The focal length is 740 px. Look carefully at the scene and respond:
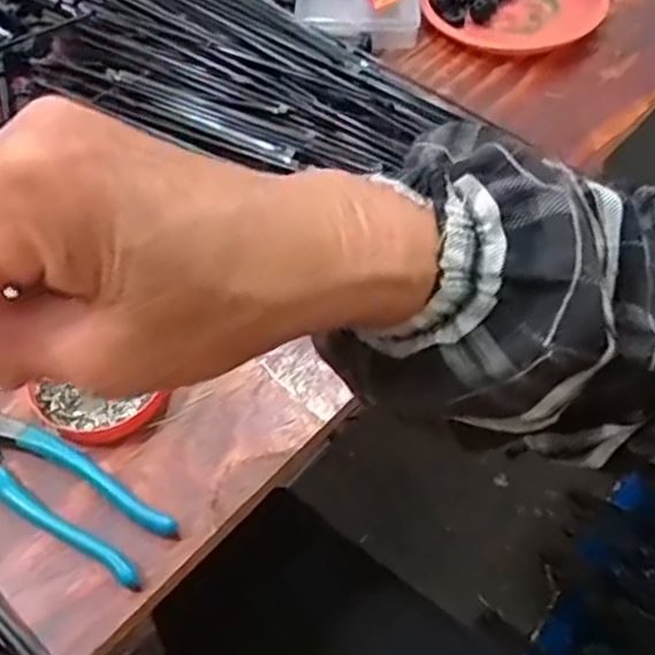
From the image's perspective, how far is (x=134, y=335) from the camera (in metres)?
0.175

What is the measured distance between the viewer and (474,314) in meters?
0.218

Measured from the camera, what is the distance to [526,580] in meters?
1.075

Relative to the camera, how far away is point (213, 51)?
55.7cm

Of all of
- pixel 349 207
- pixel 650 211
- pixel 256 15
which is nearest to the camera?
pixel 349 207

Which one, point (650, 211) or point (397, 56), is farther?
point (397, 56)

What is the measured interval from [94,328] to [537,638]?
1061 mm

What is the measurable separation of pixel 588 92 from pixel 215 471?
432mm

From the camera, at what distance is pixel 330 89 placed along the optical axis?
21.04 inches

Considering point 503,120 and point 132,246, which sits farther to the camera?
point 503,120

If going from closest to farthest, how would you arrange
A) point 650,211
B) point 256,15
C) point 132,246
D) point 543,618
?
1. point 132,246
2. point 650,211
3. point 256,15
4. point 543,618

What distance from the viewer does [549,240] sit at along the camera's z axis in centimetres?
21.0

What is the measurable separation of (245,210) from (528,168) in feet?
0.326

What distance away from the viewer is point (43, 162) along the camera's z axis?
156 millimetres

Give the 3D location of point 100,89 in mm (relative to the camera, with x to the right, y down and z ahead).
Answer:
(-175, -184, 571)

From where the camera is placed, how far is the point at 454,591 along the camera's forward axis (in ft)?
3.668

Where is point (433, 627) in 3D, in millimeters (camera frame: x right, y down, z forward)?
(77, 219, 537)

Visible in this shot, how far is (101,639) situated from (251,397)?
146 mm

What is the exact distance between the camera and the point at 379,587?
0.556 meters

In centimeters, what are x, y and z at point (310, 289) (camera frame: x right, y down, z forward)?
(-0.4, -1.0, 18.6)

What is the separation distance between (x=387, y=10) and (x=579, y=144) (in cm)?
19.7

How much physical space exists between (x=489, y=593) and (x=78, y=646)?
0.860 metres

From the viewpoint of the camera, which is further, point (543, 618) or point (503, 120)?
point (543, 618)
